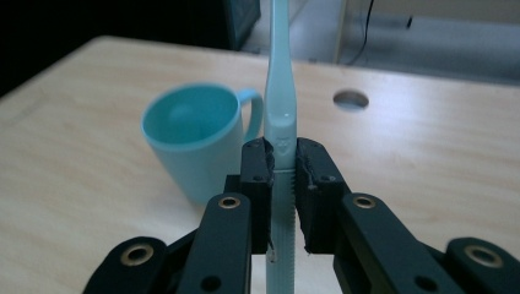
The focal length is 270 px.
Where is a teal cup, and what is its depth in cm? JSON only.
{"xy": [195, 136], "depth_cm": 27.9}
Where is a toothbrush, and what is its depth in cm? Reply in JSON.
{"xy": [280, 93], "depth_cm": 9.4}
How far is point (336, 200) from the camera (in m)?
0.08
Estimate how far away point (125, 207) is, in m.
0.29
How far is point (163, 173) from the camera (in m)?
0.31
